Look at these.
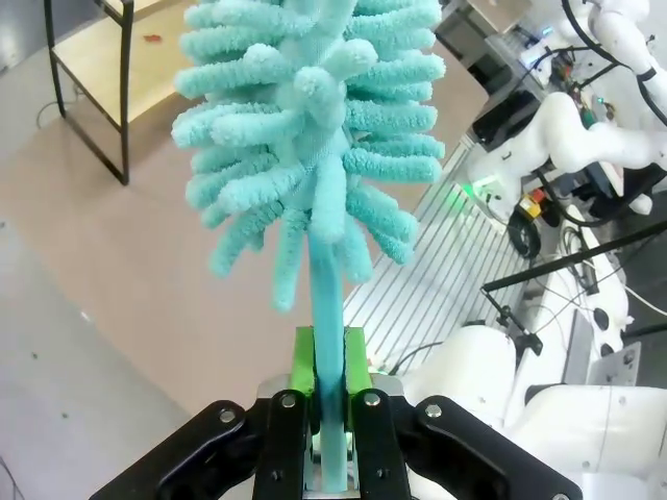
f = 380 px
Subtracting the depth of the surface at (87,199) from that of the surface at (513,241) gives 655 mm.
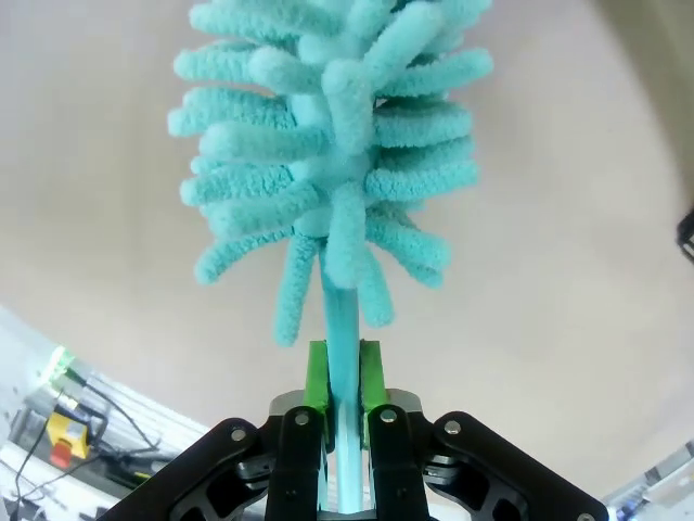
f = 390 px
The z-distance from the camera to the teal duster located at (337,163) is 92 mm.
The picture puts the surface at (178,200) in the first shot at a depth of 573 mm.
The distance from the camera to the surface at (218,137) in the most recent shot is 76 mm.
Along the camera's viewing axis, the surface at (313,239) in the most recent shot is 104 mm out.
